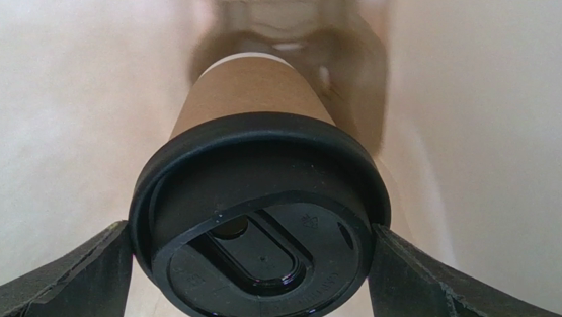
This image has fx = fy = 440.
1. Range to point (293, 183)?
Somewhere near 116 mm.
2. what is distance of point (400, 253) to the camera
Its depth is about 114 mm.
3. What is the distance between the camera and point (216, 213)?
Depth: 112 mm.
4. I'd like to know the distance between point (337, 156) and point (400, 253).
approx 33 mm
5. In three-dimensional space, how far apart are point (293, 183) and point (216, 213)?
Estimated: 22 mm.
6. What distance is point (278, 233) from the camera at?
Depth: 126 mm.
7. In three-dimensional space, how far apart are point (278, 233) and point (247, 265)?
Around 17 mm, point to point.
8. How far away from the viewer does point (337, 156) sit?
Depth: 129 mm.
